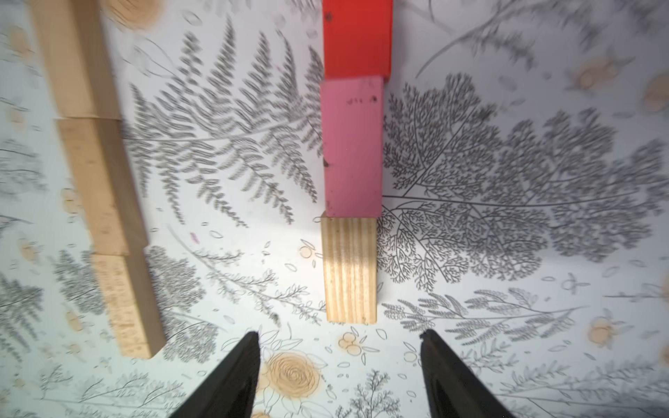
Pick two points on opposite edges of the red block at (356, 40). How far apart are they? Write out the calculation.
Physical size ≈ 2.9 cm
Edges: (323, 40), (391, 40)
Size in the image = 391 - 323 = 68 px
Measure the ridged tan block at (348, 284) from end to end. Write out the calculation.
Physical size ≈ 5.9 cm
Edges: (348, 218), (349, 323)
Size in the image = √((349 - 348)² + (323 - 218)²) = 105 px
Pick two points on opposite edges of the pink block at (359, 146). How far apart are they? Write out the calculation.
Physical size ≈ 2.8 cm
Edges: (323, 147), (382, 146)
Size in the image = √((382 - 323)² + (147 - 146)²) = 59 px
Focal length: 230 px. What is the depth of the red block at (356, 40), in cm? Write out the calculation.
Depth = focal length × physical size / size in the image = 230 × 2.9 / 68 = 9.8 cm
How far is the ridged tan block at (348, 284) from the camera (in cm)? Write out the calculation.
Depth = focal length × physical size / size in the image = 230 × 5.9 / 105 = 12.9 cm
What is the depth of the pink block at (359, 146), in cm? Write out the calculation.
Depth = focal length × physical size / size in the image = 230 × 2.8 / 59 = 10.9 cm
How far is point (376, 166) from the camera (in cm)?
11.3
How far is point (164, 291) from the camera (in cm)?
16.7
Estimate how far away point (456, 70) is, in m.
0.112
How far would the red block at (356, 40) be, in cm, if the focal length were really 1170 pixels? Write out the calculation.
Depth = focal length × physical size / size in the image = 1170 × 2.9 / 68 = 49.9 cm
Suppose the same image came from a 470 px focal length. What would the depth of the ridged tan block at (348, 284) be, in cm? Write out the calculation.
Depth = focal length × physical size / size in the image = 470 × 5.9 / 105 = 26.4 cm
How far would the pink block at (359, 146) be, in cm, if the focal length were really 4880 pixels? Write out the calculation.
Depth = focal length × physical size / size in the image = 4880 × 2.8 / 59 = 231.6 cm
